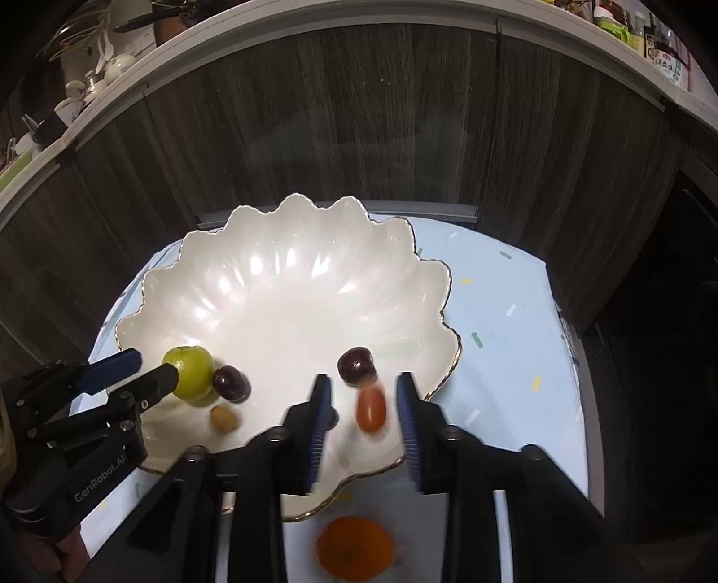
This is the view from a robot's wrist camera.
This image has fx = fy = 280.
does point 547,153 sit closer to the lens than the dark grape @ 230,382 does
no
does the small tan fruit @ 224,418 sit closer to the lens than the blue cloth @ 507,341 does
yes
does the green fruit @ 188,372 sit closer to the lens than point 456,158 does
yes
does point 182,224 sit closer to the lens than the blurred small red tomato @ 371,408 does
no
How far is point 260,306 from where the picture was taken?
260 millimetres
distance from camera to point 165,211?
494 millimetres
